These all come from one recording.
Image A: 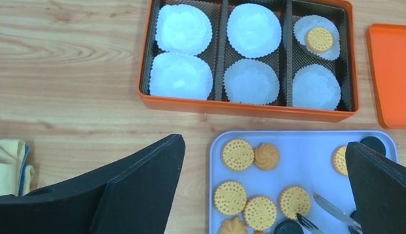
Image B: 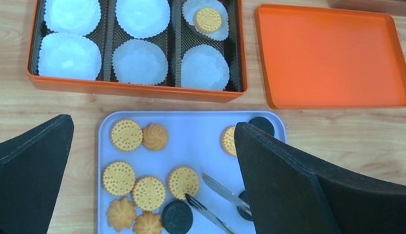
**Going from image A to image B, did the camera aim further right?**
yes

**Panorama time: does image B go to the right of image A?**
yes

